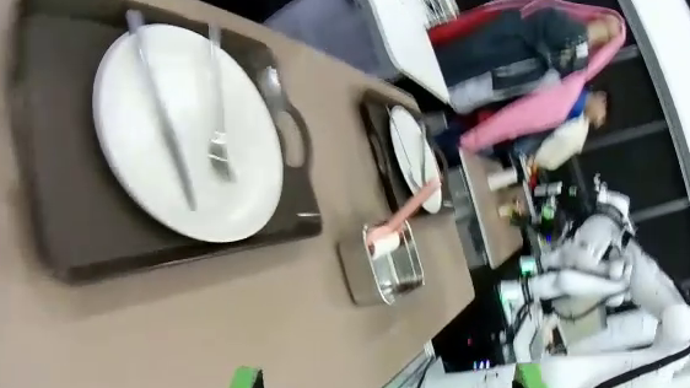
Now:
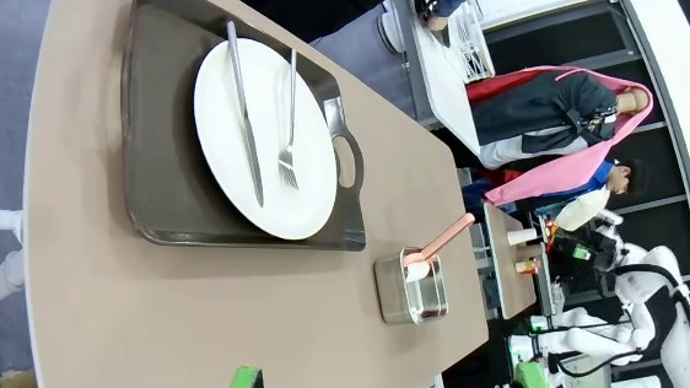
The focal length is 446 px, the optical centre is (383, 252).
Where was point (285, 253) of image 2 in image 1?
[230, 256]
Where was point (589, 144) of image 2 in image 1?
[562, 74]
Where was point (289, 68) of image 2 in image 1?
[209, 46]
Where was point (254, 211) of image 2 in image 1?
[185, 219]
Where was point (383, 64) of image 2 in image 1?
[341, 15]
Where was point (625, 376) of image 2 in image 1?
[621, 309]
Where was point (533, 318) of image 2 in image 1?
[522, 261]
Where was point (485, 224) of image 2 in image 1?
[463, 171]
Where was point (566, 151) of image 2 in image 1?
[539, 86]
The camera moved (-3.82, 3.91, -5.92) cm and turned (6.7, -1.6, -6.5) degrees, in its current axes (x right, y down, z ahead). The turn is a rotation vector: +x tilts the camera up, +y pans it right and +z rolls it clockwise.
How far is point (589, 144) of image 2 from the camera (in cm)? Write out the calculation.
In image 1: (562, 74)
Lens distortion: too large to triangulate
Depth by eye ≈ 196.1 cm
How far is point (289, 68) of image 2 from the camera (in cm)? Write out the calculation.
In image 1: (209, 46)
Lens distortion: too large to triangulate
Depth by eye ≈ 55.8 cm
